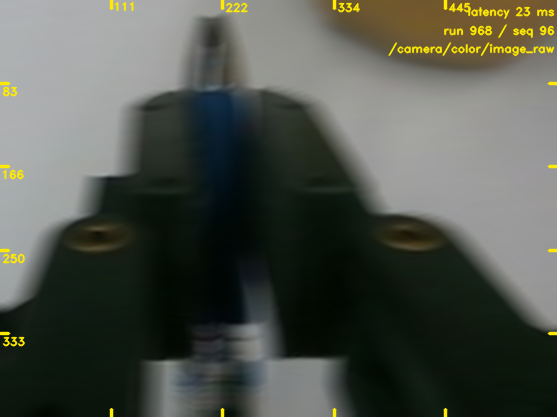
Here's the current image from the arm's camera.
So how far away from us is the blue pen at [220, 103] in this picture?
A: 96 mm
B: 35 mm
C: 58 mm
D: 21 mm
A
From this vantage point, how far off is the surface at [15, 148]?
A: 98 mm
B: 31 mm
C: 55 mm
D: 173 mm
D
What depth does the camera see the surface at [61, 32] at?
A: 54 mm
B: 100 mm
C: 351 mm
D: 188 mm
D
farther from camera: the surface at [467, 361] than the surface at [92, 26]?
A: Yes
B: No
B
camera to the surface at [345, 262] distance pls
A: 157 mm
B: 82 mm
B
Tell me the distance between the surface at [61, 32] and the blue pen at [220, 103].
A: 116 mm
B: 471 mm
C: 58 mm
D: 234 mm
A
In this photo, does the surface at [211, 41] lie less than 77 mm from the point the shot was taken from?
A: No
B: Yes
A
